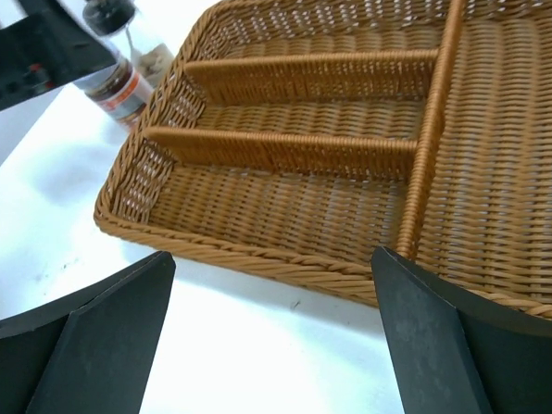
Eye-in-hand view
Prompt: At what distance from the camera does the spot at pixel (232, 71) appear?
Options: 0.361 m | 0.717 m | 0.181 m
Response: 0.361 m

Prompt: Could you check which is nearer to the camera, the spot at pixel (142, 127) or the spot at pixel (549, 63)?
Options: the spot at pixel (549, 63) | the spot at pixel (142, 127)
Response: the spot at pixel (549, 63)

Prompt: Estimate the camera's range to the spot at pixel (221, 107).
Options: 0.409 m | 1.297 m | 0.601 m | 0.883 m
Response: 0.409 m

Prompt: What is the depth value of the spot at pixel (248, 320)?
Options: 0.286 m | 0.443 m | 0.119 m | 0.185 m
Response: 0.286 m

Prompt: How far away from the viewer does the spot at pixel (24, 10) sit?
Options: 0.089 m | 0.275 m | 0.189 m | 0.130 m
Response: 0.275 m

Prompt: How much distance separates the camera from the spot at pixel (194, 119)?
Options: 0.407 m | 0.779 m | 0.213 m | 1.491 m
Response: 0.407 m

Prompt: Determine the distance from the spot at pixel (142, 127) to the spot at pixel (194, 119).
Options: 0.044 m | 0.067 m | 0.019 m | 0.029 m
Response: 0.067 m

